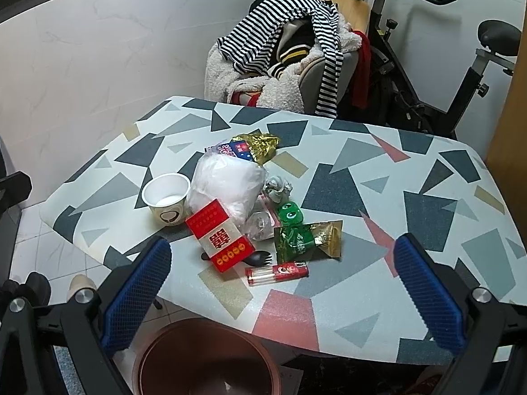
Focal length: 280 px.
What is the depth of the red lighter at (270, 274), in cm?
38.1
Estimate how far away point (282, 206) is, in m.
0.45
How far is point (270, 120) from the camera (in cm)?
74.5
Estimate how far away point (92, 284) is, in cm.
74.5
